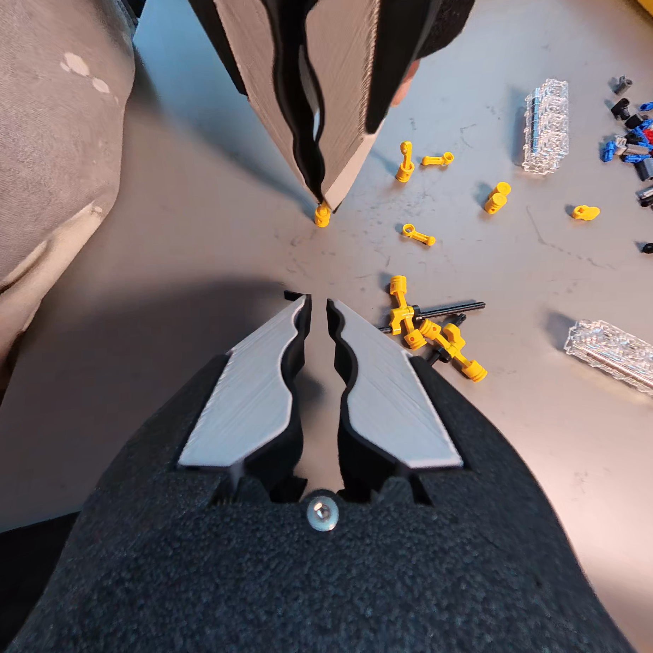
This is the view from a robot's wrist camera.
depth at the grey stained cloth at pixel (49, 138):
13.5cm.
straight-line distance the piston at pixel (321, 216) to the grey stained cloth at pixel (49, 138):
13.8cm.
the grey table at pixel (240, 256) depth estimate:
17.8cm.
farther from camera (the surface at (7, 209) vs the surface at (256, 153)):
The surface at (256, 153).
camera depth of the piston at pixel (321, 216):
18.0cm.
